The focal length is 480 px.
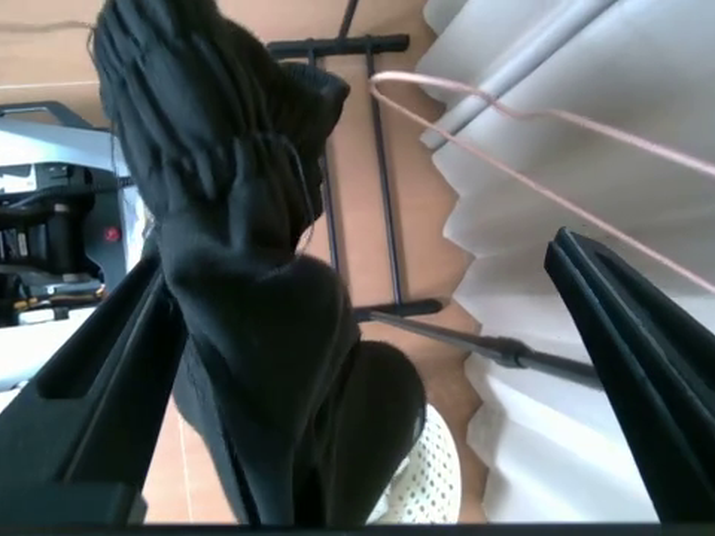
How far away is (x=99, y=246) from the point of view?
98.9 centimetres

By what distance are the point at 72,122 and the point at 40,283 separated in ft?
1.147

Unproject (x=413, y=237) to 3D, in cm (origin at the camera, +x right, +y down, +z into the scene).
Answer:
(14.7, -8.1, 128.5)

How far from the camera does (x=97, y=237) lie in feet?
3.243

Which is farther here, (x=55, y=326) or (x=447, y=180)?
(x=447, y=180)

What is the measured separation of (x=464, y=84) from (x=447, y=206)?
0.331 metres

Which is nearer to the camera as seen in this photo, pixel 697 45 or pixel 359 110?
pixel 697 45

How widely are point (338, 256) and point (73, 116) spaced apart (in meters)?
0.683

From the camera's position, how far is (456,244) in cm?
130.7

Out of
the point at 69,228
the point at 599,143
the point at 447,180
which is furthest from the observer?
the point at 447,180

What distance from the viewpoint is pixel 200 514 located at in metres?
1.220

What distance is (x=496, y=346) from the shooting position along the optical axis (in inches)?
22.05

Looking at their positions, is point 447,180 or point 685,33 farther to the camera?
point 447,180

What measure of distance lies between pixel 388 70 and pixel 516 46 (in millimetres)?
471

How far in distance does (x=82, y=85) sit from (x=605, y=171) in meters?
1.202

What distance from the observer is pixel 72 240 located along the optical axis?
38.68 inches

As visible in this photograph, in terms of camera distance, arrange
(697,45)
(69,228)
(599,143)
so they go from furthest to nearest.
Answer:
(69,228) → (599,143) → (697,45)

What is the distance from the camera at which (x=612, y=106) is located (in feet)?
2.220

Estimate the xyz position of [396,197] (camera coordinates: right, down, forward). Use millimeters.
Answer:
(102, -188, 1275)

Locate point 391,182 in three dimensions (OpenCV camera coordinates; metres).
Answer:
(0.086, -0.227, 1.275)

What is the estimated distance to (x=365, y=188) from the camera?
1.266 m

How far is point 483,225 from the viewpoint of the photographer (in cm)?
121.4

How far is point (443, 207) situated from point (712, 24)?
2.685 feet
